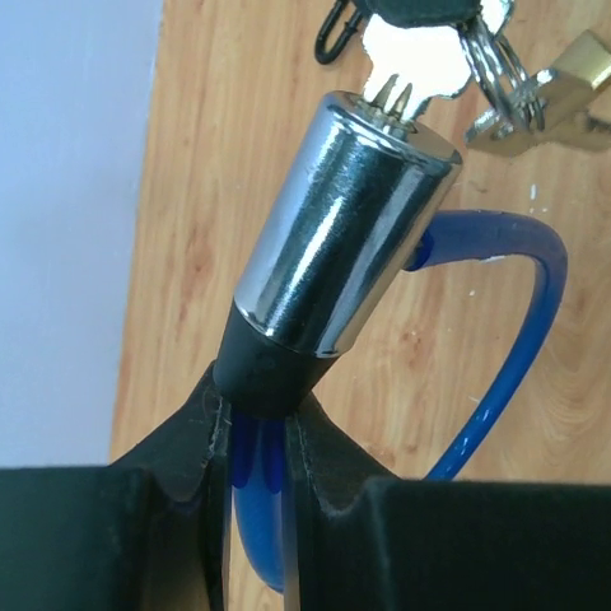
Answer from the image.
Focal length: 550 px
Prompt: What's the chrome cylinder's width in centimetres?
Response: About 2.4 centimeters

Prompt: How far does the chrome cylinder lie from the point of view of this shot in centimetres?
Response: About 8.2 centimeters

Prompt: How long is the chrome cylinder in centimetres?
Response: About 4.0 centimeters

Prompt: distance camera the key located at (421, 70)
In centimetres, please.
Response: About 8.1 centimeters

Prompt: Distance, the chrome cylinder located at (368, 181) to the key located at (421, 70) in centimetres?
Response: About 1.8 centimeters

